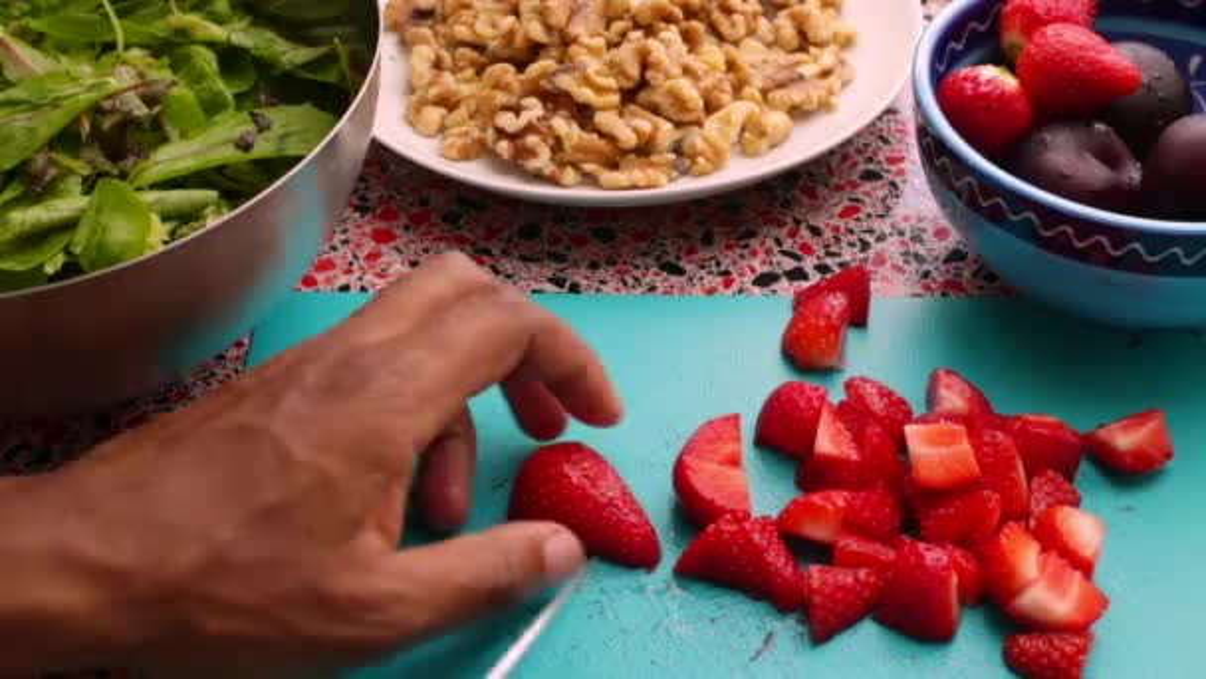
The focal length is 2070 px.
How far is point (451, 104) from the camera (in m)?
0.710
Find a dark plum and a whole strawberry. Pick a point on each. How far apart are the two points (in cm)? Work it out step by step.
Dark plum: at (1080, 165), depth ≈ 61.3 cm
Whole strawberry: at (586, 503), depth ≈ 57.2 cm
Difference across the image ≈ 17.5 cm
Depth difference = 61.3 - 57.2 = 4.1 cm
Total distance = sqrt(difference across the image^2 + depth difference^2) = sqrt(17.5^2 + 4.1^2) = 18.0 cm
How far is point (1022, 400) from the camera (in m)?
0.622
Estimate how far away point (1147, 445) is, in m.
0.595
